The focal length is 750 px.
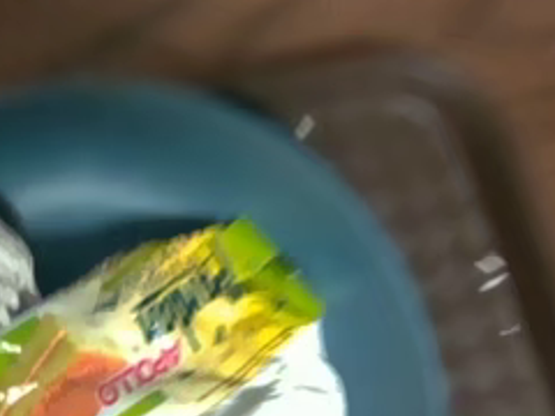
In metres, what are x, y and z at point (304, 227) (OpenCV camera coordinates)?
(0.008, 0.007, 0.251)

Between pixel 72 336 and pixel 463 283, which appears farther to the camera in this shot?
pixel 463 283

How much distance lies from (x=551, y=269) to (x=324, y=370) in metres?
0.106

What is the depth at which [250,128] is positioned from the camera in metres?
0.238

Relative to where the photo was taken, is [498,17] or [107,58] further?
[498,17]

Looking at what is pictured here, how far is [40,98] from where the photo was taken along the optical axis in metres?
0.224

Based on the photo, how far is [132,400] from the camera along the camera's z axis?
221 millimetres

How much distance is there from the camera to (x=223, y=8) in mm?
301

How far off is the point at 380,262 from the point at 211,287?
0.177 feet

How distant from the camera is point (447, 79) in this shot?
0.312m

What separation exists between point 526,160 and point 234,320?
144 millimetres

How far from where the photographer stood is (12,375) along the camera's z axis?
0.673ft

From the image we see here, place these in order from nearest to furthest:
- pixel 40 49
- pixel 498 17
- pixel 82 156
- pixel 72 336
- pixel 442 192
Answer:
pixel 72 336, pixel 82 156, pixel 40 49, pixel 442 192, pixel 498 17

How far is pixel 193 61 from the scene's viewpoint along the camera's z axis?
0.958 feet

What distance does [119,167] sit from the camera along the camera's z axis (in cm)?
25.0

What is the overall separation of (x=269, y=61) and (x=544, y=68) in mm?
115

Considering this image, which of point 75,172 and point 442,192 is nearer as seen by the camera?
point 75,172

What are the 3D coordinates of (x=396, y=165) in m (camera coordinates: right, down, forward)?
(0.044, -0.016, 0.301)

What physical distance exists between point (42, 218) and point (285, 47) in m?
0.118

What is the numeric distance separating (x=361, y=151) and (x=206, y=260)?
0.083m

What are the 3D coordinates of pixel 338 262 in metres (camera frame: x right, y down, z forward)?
(0.019, 0.018, 0.250)

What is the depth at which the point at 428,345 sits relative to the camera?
236mm

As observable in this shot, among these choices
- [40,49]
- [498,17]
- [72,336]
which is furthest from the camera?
[498,17]
